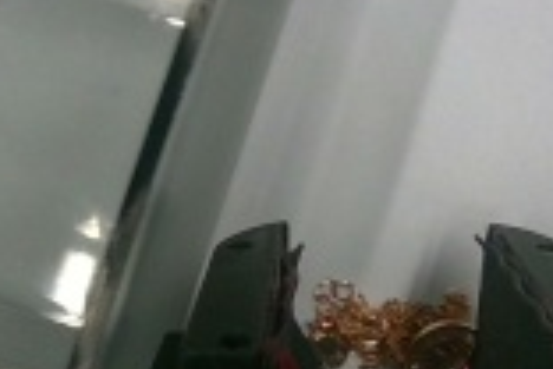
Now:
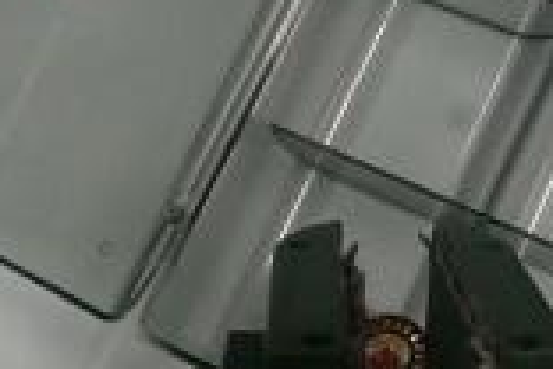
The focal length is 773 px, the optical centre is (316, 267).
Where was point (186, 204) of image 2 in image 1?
out of view
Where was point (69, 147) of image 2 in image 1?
out of view
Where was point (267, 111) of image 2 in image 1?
out of view
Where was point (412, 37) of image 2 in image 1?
out of view
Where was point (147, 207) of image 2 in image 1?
out of view
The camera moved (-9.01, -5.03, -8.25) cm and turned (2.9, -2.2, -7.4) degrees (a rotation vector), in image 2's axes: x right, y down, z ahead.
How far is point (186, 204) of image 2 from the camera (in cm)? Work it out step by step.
Same point in image 1: out of view, so can't triangulate
Depth by eye ≈ 17.9 cm
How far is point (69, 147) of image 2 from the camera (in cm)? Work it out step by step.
Same point in image 1: out of view, so can't triangulate
Depth by eye ≈ 23.3 cm
